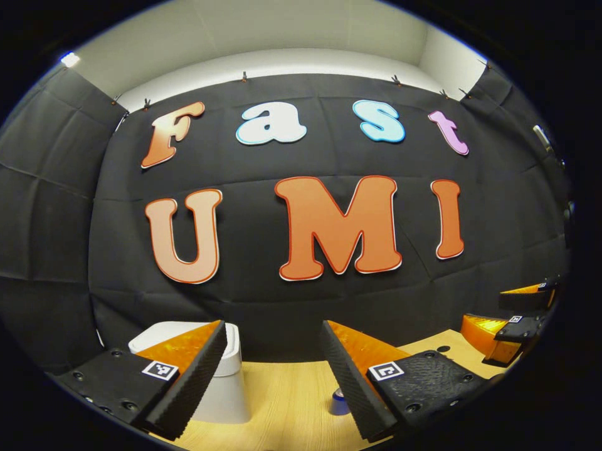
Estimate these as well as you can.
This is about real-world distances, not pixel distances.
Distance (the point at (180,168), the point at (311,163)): 0.468 m
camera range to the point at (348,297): 0.559 m
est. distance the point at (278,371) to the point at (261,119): 1.008 m
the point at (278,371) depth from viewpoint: 0.498 m
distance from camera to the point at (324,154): 0.601 m
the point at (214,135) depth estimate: 0.631 m
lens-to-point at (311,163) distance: 0.596 m
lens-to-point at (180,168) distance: 0.607 m
